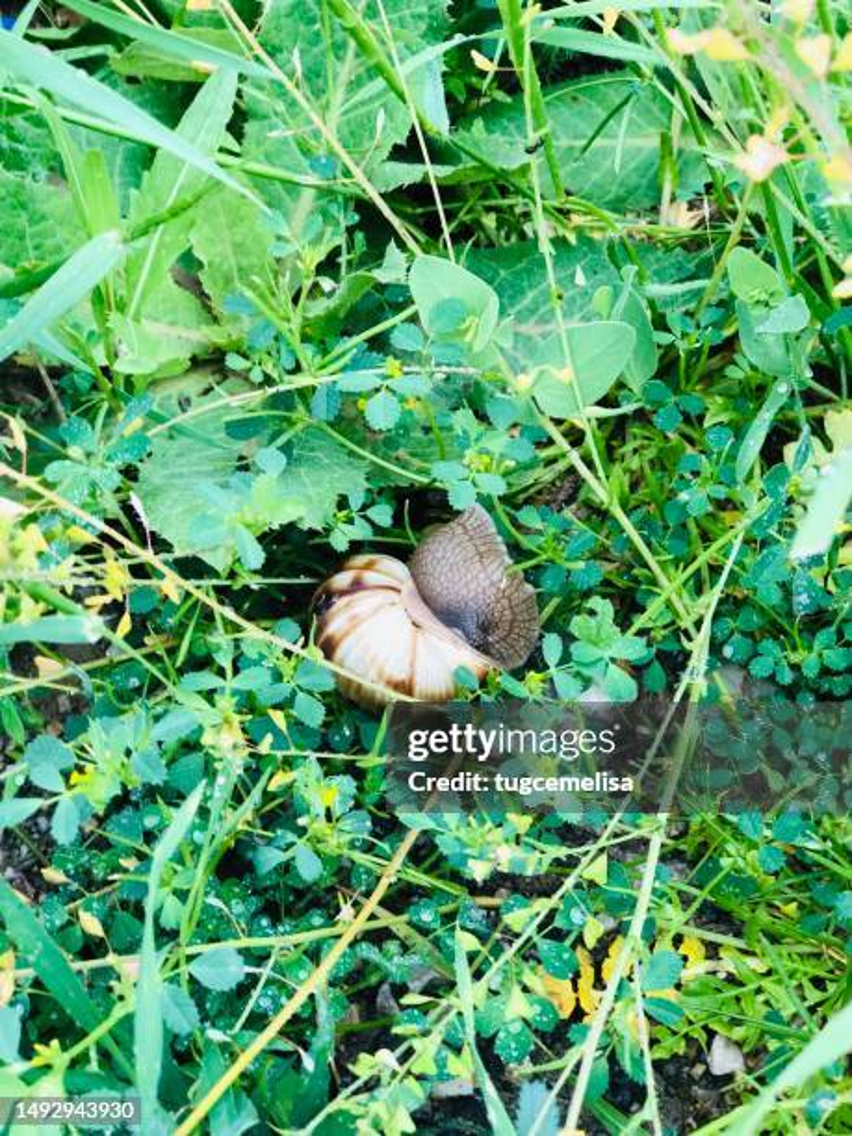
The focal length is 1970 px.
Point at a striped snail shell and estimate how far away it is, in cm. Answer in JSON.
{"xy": [427, 615], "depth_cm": 39.2}
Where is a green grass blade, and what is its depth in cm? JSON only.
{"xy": [153, 968], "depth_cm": 31.6}
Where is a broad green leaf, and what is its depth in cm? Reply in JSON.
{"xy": [589, 140], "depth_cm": 40.4}
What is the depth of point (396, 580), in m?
0.391
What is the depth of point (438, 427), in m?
0.396
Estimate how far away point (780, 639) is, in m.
0.386
